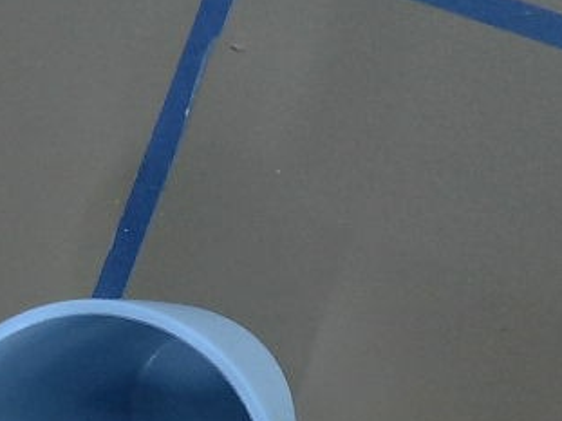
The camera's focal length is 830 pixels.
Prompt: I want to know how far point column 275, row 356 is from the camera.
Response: It's 27.1 cm away.

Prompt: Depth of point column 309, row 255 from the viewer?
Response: Estimated at 27.1 cm.

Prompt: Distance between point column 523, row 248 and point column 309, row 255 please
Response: It comes to 6.7 cm.

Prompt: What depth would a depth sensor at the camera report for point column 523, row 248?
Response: It's roughly 26.2 cm from the lens.

